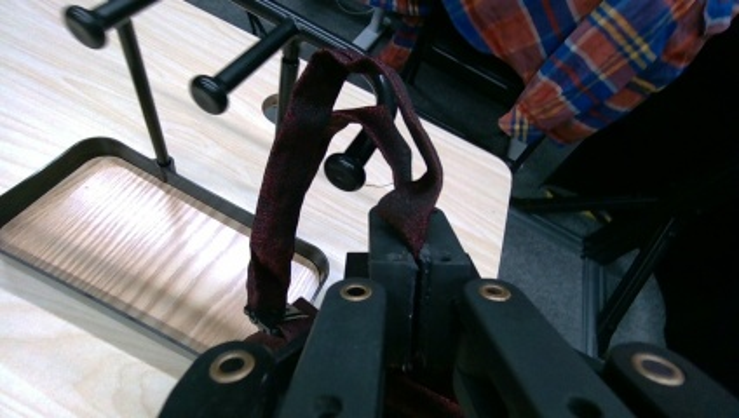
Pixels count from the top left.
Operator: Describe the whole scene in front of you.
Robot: Your black gripper is closed on a dark red strap that loops around a peg of a black stand. The stand has several round-ended pegs and a tray-like base with a wood-grain surface, and it is on a pale table. A blue and orange plaid cloth is at the upper right, with a dark grey floor below.
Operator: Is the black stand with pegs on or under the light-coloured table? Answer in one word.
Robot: On
Operator: How much greater is the camera distance to pixel (x=593, y=283) than to the black rack at (x=260, y=53) (millimetres)? Return JSON.
Robot: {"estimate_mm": 1129}
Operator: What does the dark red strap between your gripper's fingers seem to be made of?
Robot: Woven fabric
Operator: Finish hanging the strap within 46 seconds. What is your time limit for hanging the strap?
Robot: 46 seconds
Operator: Determine whether pixel (x=46, y=326) is positioned at a distance of less than 100 mm from the camera. Return JSON.
Robot: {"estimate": false}
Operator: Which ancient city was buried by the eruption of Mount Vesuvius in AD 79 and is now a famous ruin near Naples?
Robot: The city was Pompeii.
